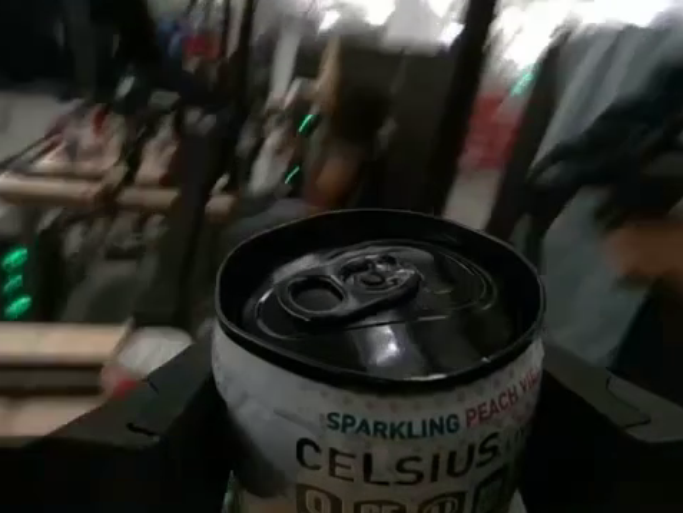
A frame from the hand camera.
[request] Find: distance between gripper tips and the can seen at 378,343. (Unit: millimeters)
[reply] 35
